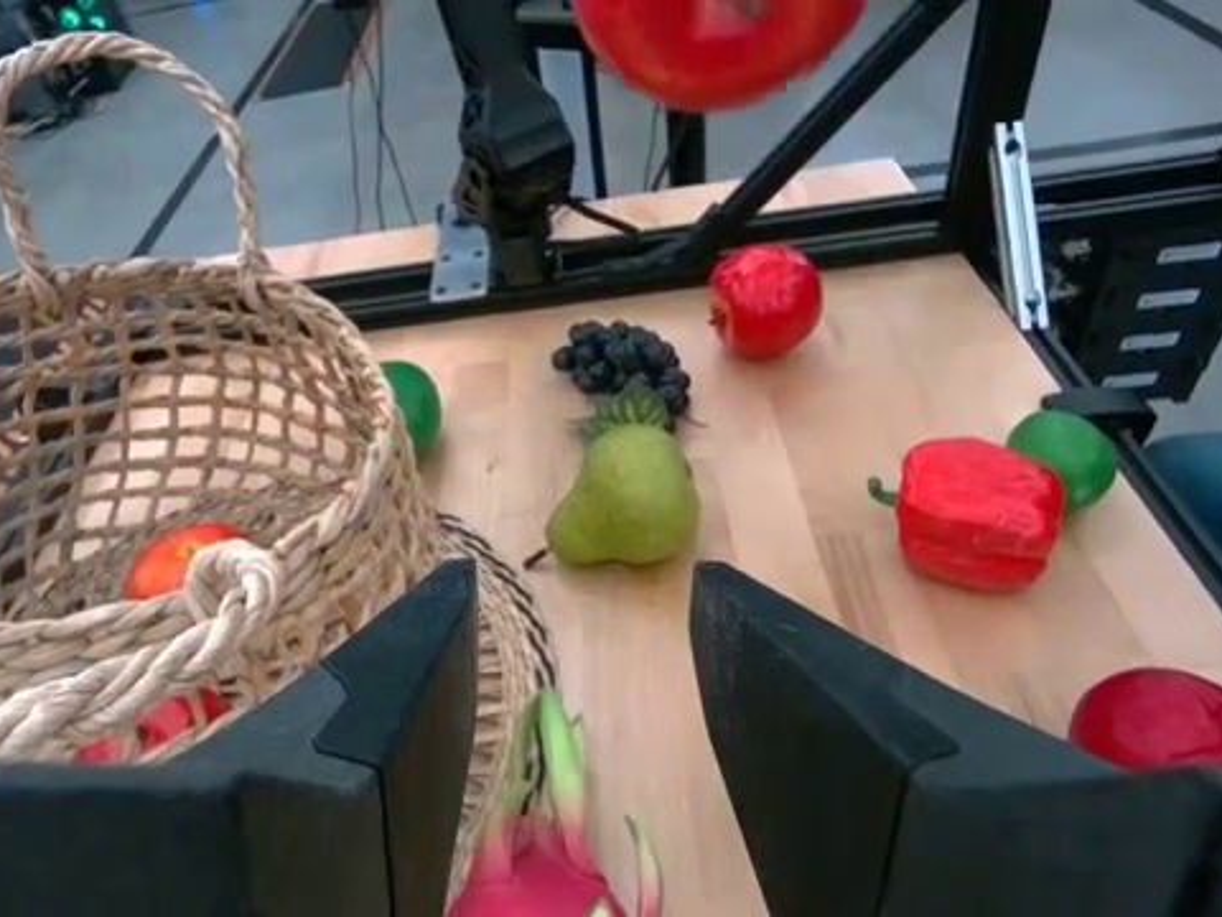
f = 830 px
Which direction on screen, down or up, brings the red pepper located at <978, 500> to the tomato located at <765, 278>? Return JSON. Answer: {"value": "up"}
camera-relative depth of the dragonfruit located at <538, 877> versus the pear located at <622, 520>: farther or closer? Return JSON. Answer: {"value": "closer"}
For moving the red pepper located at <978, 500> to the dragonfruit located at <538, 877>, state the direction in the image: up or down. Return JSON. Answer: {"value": "down"}
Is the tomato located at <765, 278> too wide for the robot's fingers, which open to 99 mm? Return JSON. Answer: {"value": false}
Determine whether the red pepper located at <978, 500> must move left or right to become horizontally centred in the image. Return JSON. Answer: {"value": "left"}
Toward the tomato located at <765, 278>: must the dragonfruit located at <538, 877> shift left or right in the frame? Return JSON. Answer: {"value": "right"}
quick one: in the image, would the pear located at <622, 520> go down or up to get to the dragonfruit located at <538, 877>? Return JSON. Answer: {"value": "down"}
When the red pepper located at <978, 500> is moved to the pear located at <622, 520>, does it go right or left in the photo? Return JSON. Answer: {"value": "left"}
